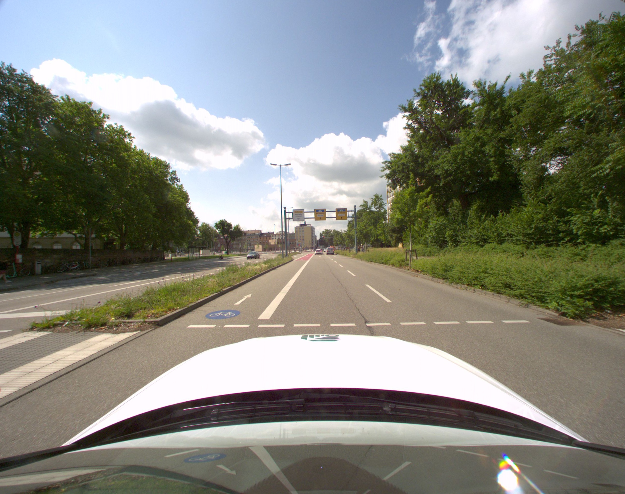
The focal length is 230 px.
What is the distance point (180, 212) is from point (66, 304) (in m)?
28.1

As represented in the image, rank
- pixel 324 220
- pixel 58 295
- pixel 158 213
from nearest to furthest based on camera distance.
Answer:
pixel 58 295 → pixel 324 220 → pixel 158 213

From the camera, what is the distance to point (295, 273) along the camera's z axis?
1369 cm

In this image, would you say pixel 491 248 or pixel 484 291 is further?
pixel 491 248

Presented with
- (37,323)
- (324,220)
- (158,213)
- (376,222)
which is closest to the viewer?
(37,323)

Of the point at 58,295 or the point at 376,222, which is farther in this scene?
the point at 376,222

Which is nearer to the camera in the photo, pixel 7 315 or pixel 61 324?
pixel 61 324

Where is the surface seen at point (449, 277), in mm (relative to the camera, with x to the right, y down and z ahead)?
(4953, 1160, 8762)

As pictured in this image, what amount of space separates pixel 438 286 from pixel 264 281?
7022 millimetres

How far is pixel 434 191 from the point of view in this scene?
25.0m

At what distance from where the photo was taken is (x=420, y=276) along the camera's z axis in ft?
37.3

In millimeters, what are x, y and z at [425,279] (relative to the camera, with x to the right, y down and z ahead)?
(4868, 1484, 10474)

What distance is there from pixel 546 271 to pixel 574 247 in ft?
27.2

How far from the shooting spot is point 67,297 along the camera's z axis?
28.4 ft

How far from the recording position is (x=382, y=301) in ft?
21.2

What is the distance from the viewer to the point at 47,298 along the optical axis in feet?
28.0

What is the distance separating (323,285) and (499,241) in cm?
1407

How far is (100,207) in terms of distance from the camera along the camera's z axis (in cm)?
2075

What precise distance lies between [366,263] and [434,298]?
15.8 metres

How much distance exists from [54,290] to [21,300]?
3.19 meters

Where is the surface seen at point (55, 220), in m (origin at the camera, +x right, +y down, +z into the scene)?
(-21.51, -2.01, 19.22)

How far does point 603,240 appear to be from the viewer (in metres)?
10.6

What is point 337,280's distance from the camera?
10.6 m
